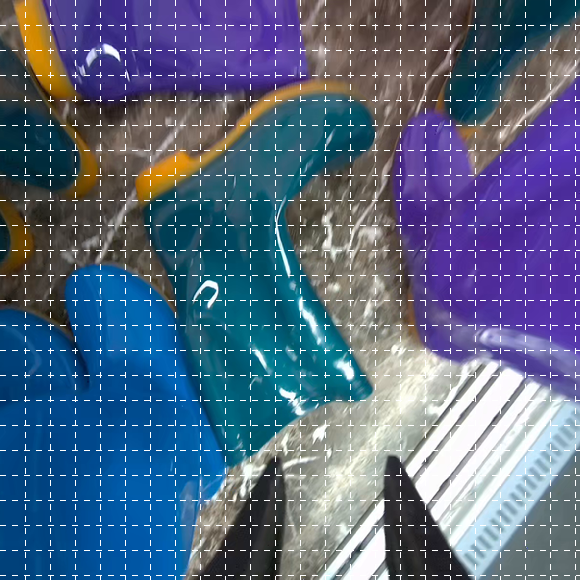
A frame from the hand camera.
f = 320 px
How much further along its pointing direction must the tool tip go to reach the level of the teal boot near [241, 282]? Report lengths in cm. 21.7 cm
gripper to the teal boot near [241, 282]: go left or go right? left
